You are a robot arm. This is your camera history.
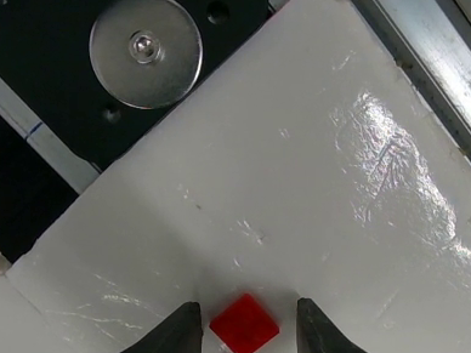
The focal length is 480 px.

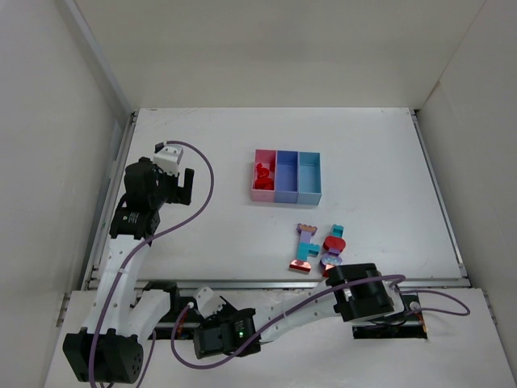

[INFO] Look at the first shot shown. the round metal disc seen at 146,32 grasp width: 1.2 inches
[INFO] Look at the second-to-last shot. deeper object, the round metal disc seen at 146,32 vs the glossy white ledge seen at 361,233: the glossy white ledge
